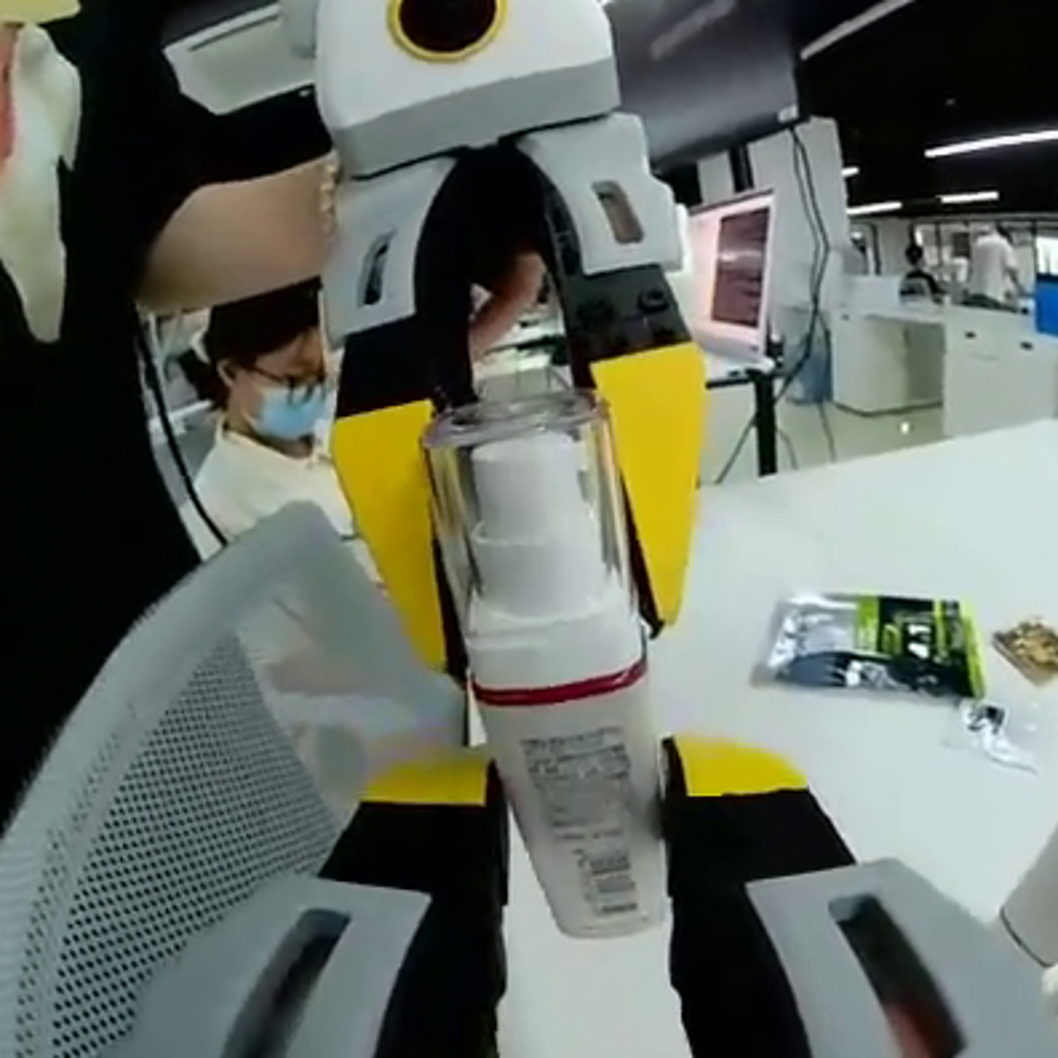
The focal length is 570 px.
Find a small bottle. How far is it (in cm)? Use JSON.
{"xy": [530, 522], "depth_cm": 7.6}
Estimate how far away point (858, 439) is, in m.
3.082
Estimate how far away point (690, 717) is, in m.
0.329
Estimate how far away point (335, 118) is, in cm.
11.1
